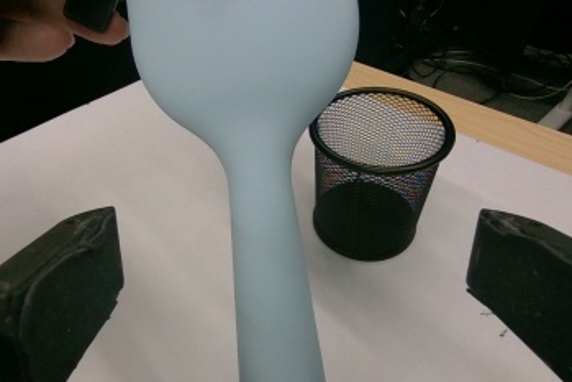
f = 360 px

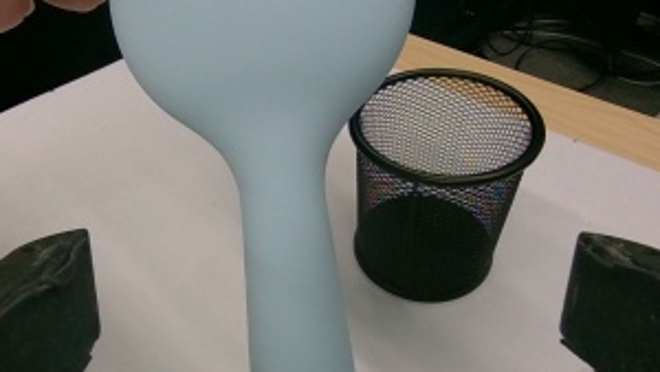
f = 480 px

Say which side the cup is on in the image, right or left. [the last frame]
Right.
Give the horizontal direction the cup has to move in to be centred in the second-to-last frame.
Left.
